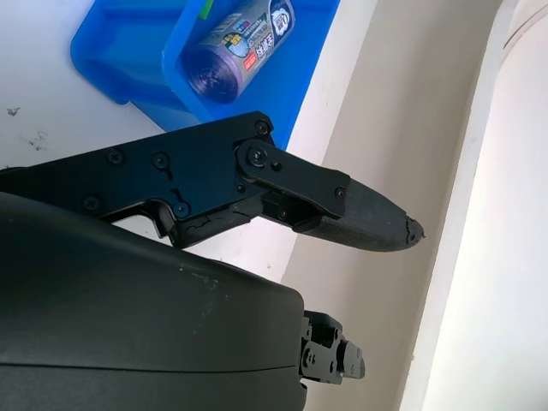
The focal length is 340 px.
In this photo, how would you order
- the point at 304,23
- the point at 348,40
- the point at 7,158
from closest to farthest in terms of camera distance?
the point at 7,158, the point at 304,23, the point at 348,40

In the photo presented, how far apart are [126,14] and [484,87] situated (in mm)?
643

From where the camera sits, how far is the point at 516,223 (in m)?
0.63

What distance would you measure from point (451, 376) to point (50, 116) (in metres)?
0.71

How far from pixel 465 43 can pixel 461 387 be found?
2.231ft

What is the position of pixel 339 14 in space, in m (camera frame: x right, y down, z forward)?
(0.093, -0.306, 0.534)

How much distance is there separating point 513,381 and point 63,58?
0.79m

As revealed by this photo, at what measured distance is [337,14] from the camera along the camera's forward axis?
528 millimetres

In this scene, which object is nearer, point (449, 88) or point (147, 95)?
point (147, 95)

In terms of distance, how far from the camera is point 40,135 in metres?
0.18

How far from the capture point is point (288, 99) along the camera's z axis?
0.32 meters

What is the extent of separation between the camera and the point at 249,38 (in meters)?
0.26

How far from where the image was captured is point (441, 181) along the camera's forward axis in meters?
0.67

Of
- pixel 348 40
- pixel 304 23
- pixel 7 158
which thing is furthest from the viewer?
pixel 348 40

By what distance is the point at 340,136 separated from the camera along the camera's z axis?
68.5 centimetres

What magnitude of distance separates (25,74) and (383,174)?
61.7cm

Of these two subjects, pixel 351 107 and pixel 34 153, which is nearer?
pixel 34 153

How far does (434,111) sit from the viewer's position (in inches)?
27.18

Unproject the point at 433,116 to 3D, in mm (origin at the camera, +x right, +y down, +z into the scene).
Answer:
(314, -186, 690)

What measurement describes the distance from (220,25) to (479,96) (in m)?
0.55

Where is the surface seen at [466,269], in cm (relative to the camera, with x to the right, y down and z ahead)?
(34.8, 11.8, 62.9)

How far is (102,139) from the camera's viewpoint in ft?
0.70

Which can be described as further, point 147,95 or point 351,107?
point 351,107
